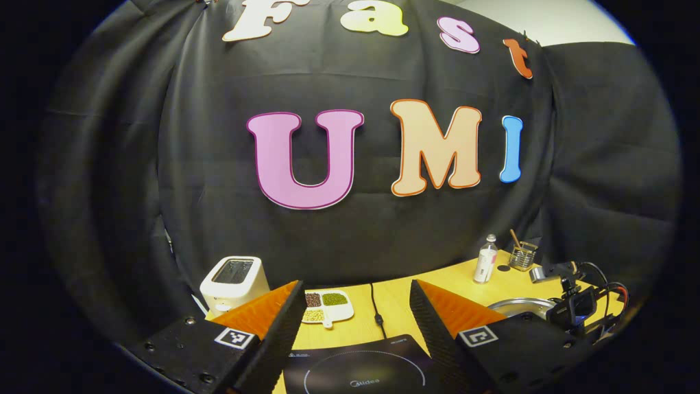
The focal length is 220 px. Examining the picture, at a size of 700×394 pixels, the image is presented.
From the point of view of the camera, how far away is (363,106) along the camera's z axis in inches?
21.01

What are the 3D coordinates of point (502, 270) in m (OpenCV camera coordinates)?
(0.555, 0.320, 0.619)

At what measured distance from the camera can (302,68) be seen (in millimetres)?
487

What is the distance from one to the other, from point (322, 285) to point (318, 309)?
0.138 meters

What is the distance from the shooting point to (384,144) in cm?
56.6

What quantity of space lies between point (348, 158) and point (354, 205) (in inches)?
5.71

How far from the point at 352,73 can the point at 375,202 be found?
1.356ft

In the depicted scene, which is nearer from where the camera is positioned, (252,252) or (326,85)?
(326,85)

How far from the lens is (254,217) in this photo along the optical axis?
1.829 feet

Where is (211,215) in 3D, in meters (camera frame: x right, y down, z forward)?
(-0.392, 0.064, 0.531)

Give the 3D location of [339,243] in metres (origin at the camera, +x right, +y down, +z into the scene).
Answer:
(-0.030, 0.151, 0.615)

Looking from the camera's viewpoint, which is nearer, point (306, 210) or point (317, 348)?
point (317, 348)

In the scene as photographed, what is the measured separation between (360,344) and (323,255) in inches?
12.28

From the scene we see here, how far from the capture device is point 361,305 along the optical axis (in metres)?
0.540

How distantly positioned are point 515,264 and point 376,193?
2.016 ft

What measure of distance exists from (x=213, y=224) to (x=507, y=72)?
123.1cm

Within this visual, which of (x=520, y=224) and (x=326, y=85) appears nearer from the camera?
(x=326, y=85)

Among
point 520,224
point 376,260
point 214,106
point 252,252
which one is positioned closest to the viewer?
point 214,106

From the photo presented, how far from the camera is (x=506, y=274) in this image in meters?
0.594

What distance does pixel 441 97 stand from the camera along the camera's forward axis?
1.833 ft

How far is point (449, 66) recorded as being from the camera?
1.772 feet

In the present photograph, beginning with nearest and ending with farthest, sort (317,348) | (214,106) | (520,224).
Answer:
1. (317,348)
2. (214,106)
3. (520,224)

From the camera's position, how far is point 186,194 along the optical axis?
19.58 inches
